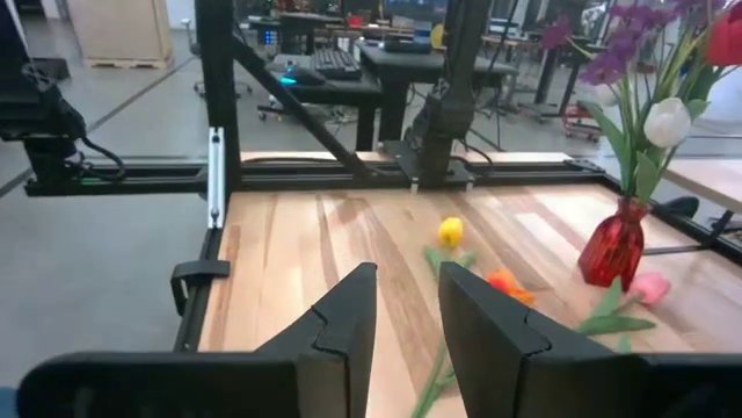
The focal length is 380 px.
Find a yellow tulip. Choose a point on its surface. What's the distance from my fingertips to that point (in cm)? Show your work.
Where the fingertips would meet: at (408, 274), depth ~ 10.9 cm
Yellow tulip: at (452, 226), depth ~ 51.6 cm
Ahead = object depth - fingertip depth = 51.6 - 10.9 = 40.7 cm
Right of the fingertips ~ 10.0 cm
Down from the fingertips ~ 0.4 cm
Distance = sqrt(ahead**2 + right**2 + down**2) = sqrt(40.7**2 + 10.0**2 + 0.4**2) = 41.9 cm
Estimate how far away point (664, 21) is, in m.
0.34
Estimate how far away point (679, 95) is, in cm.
33.8
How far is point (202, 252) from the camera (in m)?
0.47
